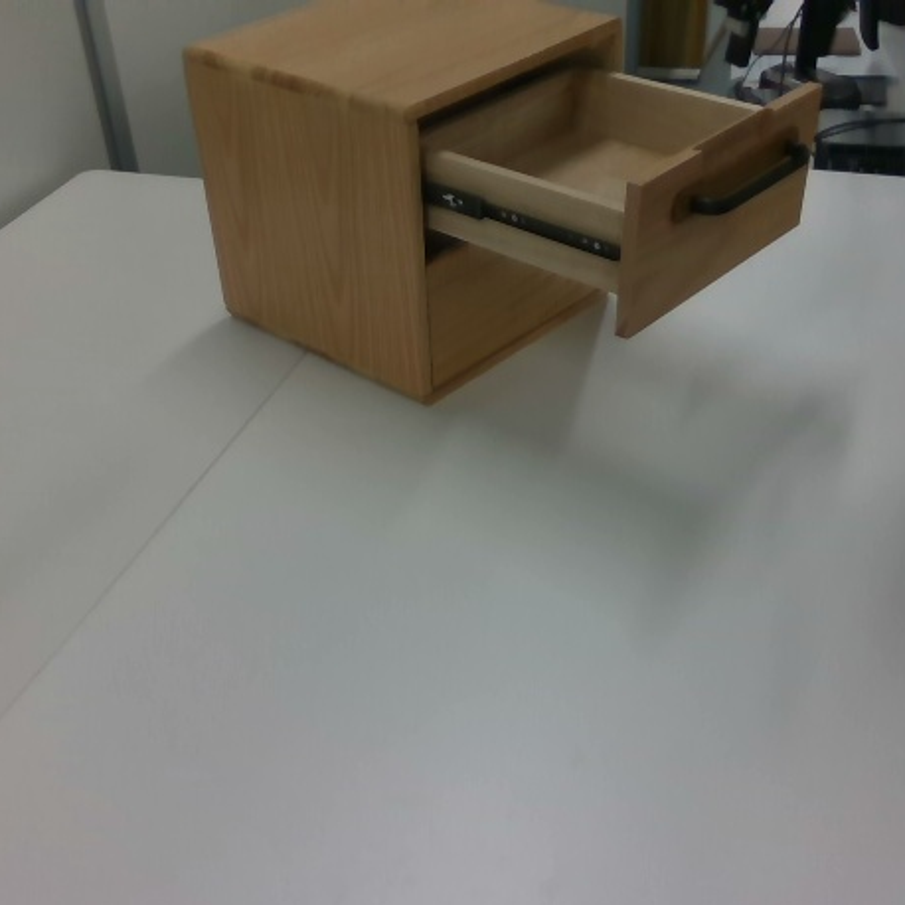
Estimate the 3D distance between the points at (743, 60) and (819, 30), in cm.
9.5
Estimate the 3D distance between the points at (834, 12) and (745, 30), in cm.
9.6
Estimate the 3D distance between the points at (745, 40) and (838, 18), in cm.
9.5
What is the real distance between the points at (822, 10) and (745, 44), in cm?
9.5
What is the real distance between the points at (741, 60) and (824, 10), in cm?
9.8
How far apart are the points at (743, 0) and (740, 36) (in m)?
0.033
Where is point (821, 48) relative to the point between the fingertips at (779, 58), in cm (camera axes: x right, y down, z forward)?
3.9, -1.3, 1.4
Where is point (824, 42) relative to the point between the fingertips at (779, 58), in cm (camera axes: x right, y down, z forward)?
4.1, -1.6, 0.9
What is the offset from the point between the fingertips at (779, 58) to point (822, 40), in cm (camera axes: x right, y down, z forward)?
3.9, -1.8, 1.0
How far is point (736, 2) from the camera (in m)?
0.921
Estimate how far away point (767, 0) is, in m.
0.933
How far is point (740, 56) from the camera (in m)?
0.960
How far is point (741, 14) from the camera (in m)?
0.935
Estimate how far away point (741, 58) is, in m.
0.962
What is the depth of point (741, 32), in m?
0.946
